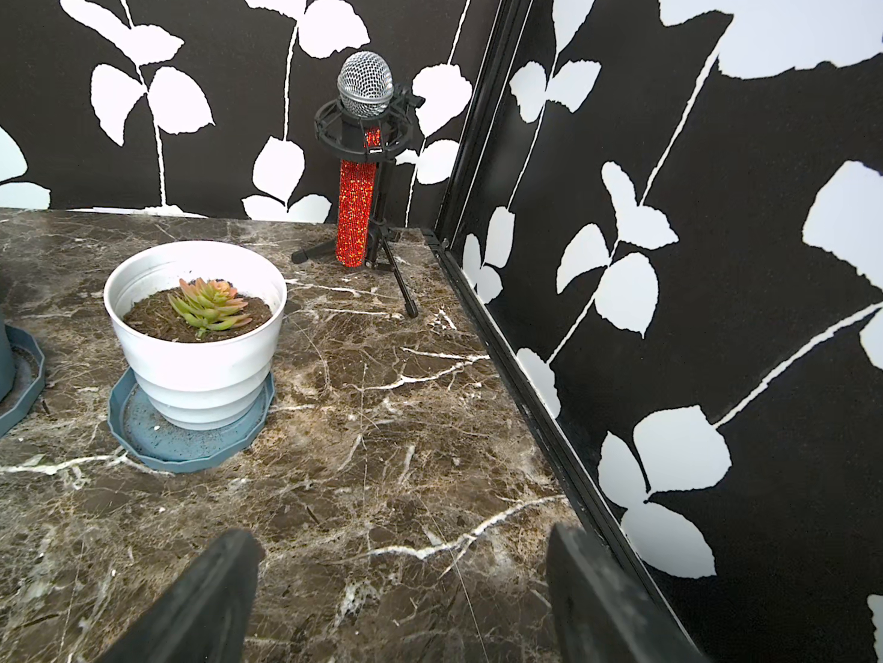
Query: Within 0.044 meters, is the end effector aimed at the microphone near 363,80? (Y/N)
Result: N
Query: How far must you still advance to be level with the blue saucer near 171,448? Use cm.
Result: 19.6 centimeters
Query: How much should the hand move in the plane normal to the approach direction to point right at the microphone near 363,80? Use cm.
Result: Left: 3.3 centimeters / up: 9.9 centimeters
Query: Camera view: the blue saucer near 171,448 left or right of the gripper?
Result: Left
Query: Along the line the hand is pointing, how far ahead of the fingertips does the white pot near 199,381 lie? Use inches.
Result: 7.3 inches
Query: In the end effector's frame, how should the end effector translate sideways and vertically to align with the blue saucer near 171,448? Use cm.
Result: Left: 19.4 centimeters / down: 16.3 centimeters
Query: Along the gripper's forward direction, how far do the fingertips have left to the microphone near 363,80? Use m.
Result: 0.352 meters
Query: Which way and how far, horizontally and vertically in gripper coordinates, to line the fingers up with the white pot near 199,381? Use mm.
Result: Left: 148 millimeters / down: 89 millimeters
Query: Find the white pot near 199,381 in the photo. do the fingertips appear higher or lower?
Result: Lower
